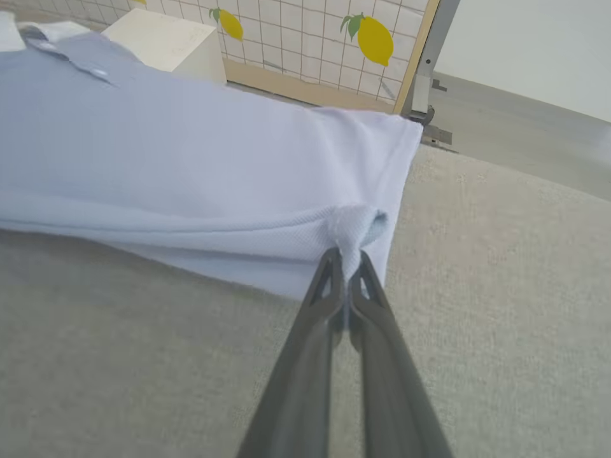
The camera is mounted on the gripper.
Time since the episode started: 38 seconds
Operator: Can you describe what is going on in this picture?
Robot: A dark two-fingered gripper is pinching the edge of a pale bluish-white cloth that lies partly folded on a grey surface. Behind it stands a panel with a grid pattern and yellow lemons, held at its edge by a metal clamp-like fitting.
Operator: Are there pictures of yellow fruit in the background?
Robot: Yes
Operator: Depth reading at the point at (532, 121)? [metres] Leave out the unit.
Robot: 0.837
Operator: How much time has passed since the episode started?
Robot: 38 seconds have passed since the episode started.
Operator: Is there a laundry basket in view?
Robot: No, there isn't one.
